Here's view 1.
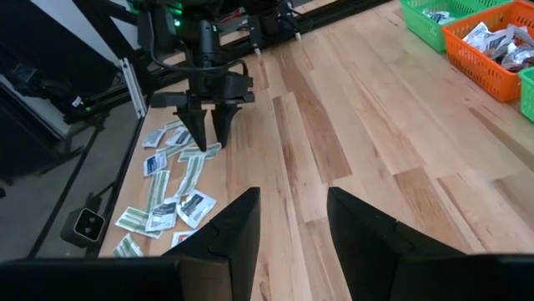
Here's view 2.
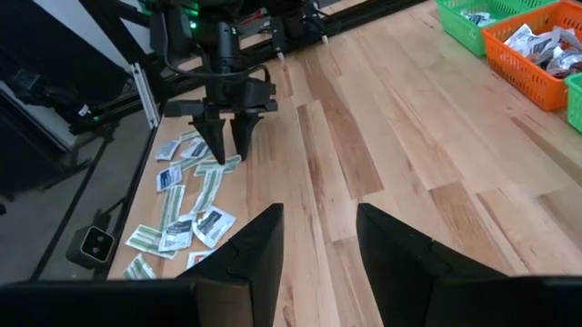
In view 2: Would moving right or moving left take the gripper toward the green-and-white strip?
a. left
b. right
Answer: a. left
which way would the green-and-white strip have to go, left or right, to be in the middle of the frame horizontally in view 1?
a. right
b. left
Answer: a. right
